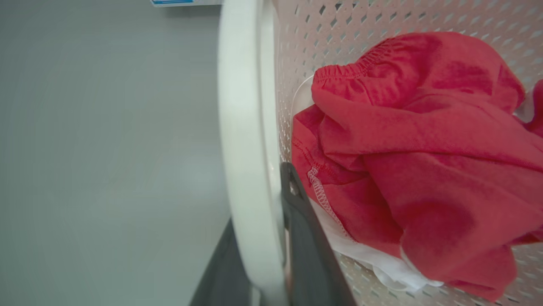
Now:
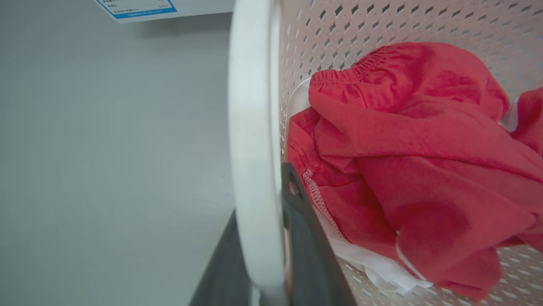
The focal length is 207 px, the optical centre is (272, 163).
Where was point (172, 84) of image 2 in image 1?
[117, 69]
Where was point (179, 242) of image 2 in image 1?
[128, 253]
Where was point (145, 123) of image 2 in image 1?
[85, 115]
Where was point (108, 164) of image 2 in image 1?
[43, 164]
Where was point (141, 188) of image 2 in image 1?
[82, 192]
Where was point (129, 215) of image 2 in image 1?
[68, 223]
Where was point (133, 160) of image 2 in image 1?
[71, 159]
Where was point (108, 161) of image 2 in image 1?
[42, 160]
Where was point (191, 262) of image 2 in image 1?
[142, 275]
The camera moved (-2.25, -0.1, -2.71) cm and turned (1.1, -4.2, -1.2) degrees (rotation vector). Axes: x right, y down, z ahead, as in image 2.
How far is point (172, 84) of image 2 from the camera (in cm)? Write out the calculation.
Match in image 1: (117, 69)
Lens distortion: too large to triangulate
Depth by eye: about 24.8 cm
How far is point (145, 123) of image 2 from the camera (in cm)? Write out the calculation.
Match in image 1: (85, 115)
Lens distortion: too large to triangulate
Depth by eye: about 24.4 cm
